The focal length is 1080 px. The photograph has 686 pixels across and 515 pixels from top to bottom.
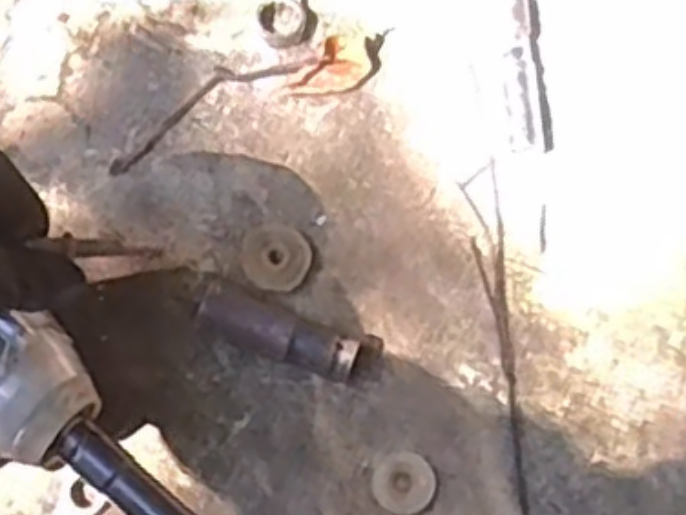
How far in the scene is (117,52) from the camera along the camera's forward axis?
0.572 meters

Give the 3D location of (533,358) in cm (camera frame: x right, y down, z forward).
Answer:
(9.3, 5.0, 54.4)

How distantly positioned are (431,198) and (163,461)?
0.620 feet

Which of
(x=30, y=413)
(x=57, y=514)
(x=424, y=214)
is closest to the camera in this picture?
(x=30, y=413)

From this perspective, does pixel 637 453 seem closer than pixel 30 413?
No

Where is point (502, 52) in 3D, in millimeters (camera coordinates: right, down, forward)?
(83, -108, 569)

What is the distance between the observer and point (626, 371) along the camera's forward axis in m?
0.546

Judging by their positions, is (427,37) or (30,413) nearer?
(30,413)

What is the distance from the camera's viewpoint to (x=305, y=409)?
0.530m

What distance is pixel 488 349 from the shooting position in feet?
1.787

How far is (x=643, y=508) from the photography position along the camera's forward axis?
1.737ft

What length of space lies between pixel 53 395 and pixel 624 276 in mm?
291

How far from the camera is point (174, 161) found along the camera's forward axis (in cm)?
55.8

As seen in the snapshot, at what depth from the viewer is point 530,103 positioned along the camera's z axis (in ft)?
1.848

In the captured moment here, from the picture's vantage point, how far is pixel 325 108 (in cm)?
57.1

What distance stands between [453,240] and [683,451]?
148 mm

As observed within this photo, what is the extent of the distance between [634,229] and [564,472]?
0.129 metres

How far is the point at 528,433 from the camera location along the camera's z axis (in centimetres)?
53.4

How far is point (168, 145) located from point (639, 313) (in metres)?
0.254

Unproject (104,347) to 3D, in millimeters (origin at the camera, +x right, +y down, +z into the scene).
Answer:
(-118, 45, 529)

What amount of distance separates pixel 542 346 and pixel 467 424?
0.054 meters

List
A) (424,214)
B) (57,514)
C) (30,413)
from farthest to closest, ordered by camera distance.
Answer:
(424,214)
(57,514)
(30,413)
